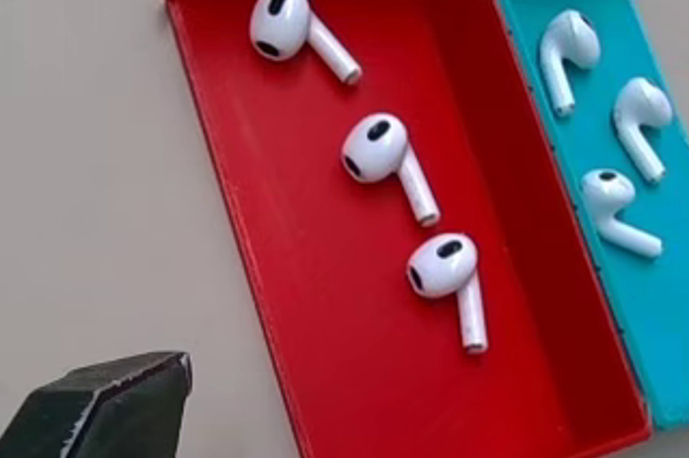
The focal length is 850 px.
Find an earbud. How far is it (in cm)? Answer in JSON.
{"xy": [284, 24], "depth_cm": 20.9}
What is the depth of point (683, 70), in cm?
27.5
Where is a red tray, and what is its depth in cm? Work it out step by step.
Position in the image: (413, 428)
Endpoints: (236, 234), (545, 137)
Apparent span = sqrt((545 - 236)^2 + (234 - 137)^2) = 324 px
Actual span: about 7.9 cm
Distance from the camera = focal length * actual span / apparent span = 850 * 7.9 / 324 = 20.7 cm
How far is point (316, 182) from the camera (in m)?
0.214
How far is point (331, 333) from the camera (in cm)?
20.4
